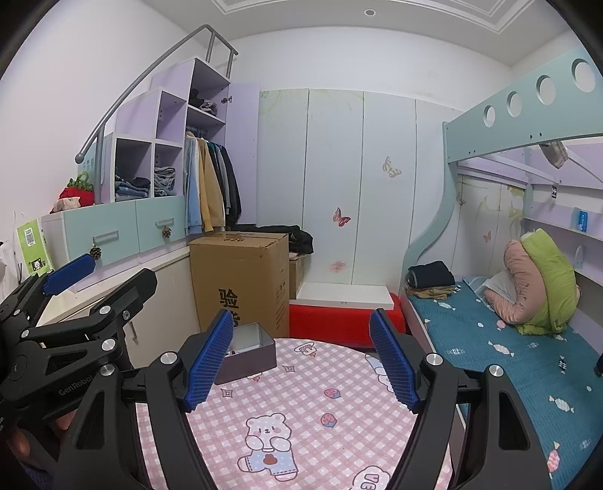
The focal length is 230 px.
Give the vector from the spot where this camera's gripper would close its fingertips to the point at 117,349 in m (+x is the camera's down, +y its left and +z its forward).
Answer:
(0.003, 0.076, -0.063)

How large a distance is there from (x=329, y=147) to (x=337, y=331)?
1249mm

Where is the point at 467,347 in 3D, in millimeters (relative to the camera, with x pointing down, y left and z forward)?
(447, -780, 832)

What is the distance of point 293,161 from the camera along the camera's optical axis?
5.170 feet

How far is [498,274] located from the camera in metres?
1.17

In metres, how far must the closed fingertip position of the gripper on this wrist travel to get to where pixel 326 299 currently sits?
1.37

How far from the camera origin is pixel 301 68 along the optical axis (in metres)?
1.38

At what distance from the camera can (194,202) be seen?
115.4cm

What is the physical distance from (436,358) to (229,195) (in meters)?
1.54

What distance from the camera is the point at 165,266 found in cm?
92.8

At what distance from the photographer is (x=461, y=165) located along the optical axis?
4.364ft

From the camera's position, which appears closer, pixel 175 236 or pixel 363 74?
pixel 175 236

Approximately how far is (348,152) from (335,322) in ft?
3.76

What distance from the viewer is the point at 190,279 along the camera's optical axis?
1118 millimetres

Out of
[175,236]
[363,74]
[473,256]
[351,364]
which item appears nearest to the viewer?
[351,364]

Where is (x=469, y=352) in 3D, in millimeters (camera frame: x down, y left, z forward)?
(458, -763, 791)

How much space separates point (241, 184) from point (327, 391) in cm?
150.8

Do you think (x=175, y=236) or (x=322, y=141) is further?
(x=322, y=141)

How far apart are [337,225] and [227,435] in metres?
1.50

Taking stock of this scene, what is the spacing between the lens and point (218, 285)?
1083 mm

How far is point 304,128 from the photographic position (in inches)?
59.18

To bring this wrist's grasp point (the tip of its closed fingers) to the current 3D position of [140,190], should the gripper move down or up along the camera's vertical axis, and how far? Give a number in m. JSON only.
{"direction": "up", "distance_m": 0.316}

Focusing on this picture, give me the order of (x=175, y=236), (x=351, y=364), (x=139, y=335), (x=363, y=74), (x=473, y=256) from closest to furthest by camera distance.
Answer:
1. (x=351, y=364)
2. (x=139, y=335)
3. (x=175, y=236)
4. (x=363, y=74)
5. (x=473, y=256)

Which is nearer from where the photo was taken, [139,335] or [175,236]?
[139,335]

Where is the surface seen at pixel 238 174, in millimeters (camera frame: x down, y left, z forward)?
(-567, 462, 1577)

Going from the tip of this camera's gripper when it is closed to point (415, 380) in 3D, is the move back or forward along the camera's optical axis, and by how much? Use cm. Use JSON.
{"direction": "back", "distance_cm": 6.1}

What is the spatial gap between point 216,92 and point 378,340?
197.4 centimetres
